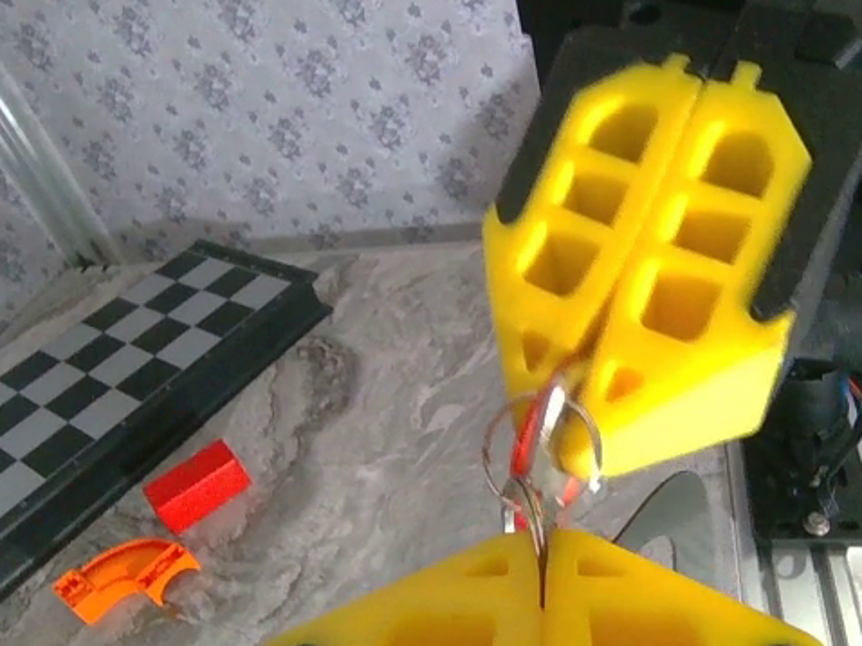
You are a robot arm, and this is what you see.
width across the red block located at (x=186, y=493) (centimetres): 3.8
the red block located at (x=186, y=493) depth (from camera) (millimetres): 477
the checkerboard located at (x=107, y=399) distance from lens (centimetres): 54.7
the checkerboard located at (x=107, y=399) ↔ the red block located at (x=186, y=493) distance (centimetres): 13.2
